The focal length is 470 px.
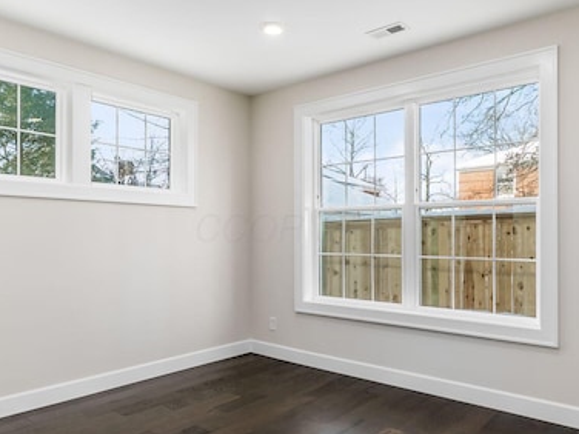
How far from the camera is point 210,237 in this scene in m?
4.51

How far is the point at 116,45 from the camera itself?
363 cm

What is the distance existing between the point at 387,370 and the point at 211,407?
1.43m

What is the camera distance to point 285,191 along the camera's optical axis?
459 cm

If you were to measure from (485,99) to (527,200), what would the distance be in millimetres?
818

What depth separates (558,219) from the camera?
303 centimetres

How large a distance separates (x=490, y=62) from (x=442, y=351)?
6.97 feet

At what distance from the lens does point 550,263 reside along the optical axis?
120 inches

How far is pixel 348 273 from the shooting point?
4.29 metres

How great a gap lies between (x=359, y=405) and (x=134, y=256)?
6.97 feet

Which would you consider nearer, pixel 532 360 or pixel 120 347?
pixel 532 360

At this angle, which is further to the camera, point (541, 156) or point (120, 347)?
point (120, 347)

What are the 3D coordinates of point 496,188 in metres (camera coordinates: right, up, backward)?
(1.51, 0.20, -3.41)

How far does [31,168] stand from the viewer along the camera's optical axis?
338 cm

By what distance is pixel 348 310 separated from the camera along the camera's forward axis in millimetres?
4058

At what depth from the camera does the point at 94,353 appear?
361 cm

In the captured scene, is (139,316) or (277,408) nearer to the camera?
(277,408)

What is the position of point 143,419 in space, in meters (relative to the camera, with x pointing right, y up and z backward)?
(-0.96, -1.34, -3.08)

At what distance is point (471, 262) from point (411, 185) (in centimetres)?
76

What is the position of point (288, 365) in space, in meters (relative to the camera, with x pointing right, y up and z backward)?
(-0.01, -1.38, -4.33)

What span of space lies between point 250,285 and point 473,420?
8.21 ft
